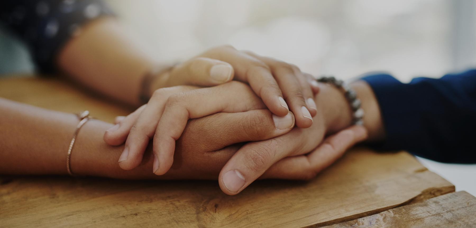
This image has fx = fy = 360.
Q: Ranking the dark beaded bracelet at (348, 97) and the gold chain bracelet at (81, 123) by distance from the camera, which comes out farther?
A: dark beaded bracelet
